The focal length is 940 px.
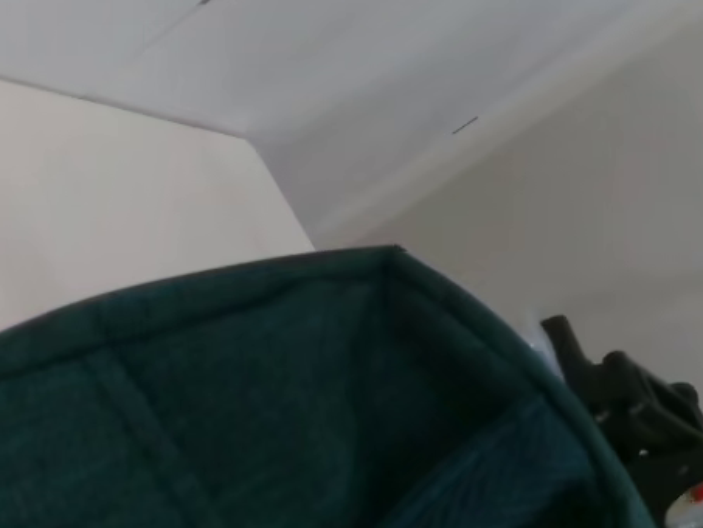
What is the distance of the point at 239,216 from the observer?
752mm

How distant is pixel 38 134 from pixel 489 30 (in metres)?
0.542

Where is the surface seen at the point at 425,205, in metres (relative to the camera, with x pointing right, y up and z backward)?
(0.136, 0.106, -1.715)

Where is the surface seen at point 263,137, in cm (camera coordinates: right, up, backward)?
(-8.3, 11.9, -88.9)

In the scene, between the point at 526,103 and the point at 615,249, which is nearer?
the point at 526,103

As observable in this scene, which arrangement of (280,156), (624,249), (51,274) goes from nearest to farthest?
(51,274), (280,156), (624,249)

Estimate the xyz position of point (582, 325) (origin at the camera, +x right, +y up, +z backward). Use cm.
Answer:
(41.4, -11.0, -168.8)

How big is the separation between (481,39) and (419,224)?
0.766 meters

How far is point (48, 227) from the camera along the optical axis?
1.691ft

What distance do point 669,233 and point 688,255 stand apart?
1.94 inches

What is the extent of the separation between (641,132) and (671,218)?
15.7 cm

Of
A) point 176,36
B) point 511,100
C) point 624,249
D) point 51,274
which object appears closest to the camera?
point 51,274

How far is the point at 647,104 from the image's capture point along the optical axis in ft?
5.244

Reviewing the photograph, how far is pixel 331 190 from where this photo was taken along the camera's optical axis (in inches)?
48.59

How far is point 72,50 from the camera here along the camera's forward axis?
559mm

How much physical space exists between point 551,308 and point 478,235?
18.5 cm

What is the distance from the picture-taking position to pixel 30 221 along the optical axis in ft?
1.652

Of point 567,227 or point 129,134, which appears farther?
point 567,227

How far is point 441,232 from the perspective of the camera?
67.56 inches

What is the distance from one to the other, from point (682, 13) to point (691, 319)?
534mm

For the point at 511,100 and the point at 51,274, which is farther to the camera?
the point at 511,100

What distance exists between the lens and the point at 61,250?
514 millimetres

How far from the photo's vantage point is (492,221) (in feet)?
5.550
